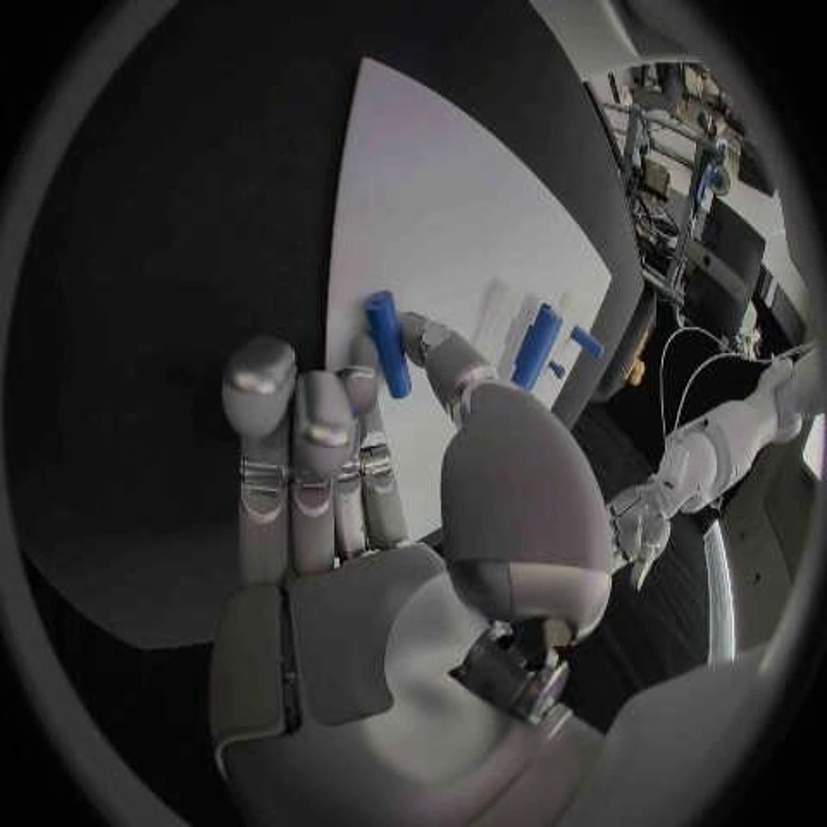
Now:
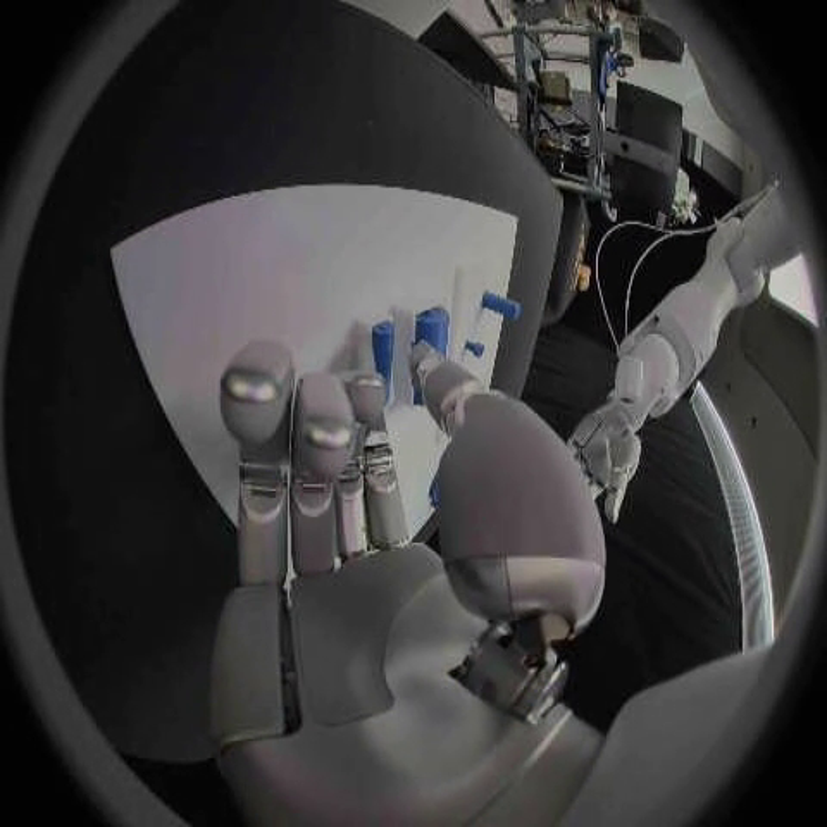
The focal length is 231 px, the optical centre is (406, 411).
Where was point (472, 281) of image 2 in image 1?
[571, 309]
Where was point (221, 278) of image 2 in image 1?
[431, 157]
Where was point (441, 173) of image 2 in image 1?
[578, 204]
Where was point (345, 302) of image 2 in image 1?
[497, 255]
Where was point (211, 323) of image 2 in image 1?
[408, 183]
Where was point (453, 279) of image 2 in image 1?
[561, 297]
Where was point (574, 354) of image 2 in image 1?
[608, 443]
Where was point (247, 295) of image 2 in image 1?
[443, 187]
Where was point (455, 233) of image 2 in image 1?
[573, 259]
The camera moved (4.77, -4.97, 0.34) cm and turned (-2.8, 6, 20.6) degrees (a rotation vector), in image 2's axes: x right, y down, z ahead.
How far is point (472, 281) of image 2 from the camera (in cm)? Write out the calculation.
In image 1: (571, 309)
Lens distortion: too large to triangulate
Depth by eye ≈ 21.3 cm
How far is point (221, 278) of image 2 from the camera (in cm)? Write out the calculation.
In image 1: (431, 157)
Lens distortion: too large to triangulate
Depth by eye ≈ 7.3 cm
